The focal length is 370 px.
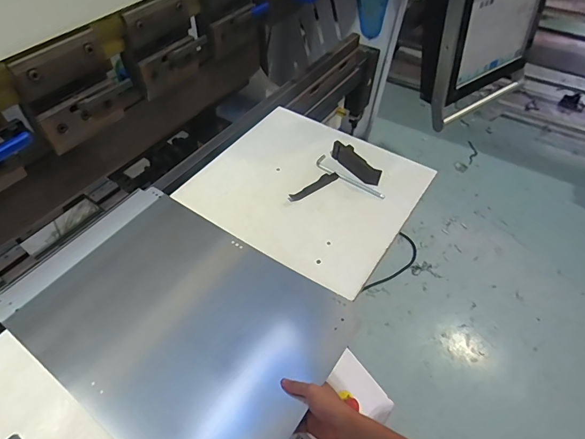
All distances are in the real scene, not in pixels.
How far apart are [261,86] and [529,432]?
1681 mm

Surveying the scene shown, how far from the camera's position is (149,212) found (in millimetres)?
875

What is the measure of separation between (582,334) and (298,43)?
187.1 centimetres

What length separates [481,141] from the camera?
2.527m

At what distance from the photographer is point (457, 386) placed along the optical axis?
59.78 inches

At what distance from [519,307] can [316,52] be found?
1.550 meters

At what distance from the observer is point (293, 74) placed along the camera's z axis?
2.089m

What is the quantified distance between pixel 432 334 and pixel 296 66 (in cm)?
150.7

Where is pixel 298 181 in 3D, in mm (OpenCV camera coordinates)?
(11, -94, 933)

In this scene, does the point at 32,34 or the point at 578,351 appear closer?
the point at 32,34

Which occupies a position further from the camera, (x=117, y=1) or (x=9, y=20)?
(x=117, y=1)

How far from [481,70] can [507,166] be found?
1.520 metres

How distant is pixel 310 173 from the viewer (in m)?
0.954

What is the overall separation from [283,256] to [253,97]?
999mm

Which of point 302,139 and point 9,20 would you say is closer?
point 9,20

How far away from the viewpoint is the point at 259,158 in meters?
1.034

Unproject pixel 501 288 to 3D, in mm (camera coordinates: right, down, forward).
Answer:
(975, 330, 1810)

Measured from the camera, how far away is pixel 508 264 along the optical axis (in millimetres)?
1898

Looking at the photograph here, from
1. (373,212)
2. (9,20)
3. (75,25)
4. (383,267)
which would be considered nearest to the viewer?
(9,20)

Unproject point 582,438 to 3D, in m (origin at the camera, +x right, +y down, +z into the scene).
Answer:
(1.057, 0.804, 1.407)

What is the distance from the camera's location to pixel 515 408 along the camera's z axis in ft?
4.861

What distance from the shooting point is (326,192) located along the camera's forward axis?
0.908 meters

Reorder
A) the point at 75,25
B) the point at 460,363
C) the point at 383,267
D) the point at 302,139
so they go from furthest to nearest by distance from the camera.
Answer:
the point at 383,267
the point at 460,363
the point at 302,139
the point at 75,25
